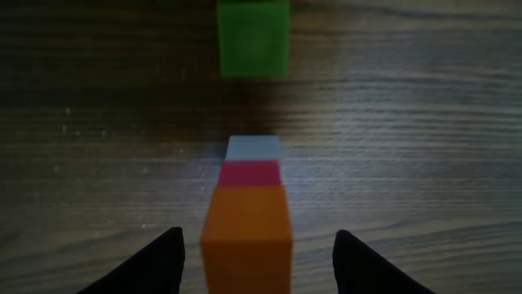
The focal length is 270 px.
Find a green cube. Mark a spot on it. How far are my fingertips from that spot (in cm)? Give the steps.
Where the fingertips would meet: at (255, 245), depth ≈ 9.6 cm
Green cube: at (254, 23), depth ≈ 9.5 cm
Ahead = object depth − fingertip depth = 9.5 − 9.6 = -0.1 cm
Right of the fingertips ≈ 0.0 cm
Down from the fingertips ≈ -8.1 cm
Straight-line distance = √(ahead² + right² + down²) = √((-0.1)² + 0.0² + (-8.1)²) = 8.1 cm
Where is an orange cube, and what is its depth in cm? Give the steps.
Position in the image: (247, 232)
Edge pixels: (201, 240), (291, 240)
Size in the image = 291 − 201 = 90 px
Real size ≈ 2.5 cm
Distance from the camera = focal length × real size / size in the image = 270 × 2.5 / 90 = 7.5 cm
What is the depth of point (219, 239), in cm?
7.4
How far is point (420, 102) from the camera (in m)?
0.135
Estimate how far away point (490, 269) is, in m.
0.188
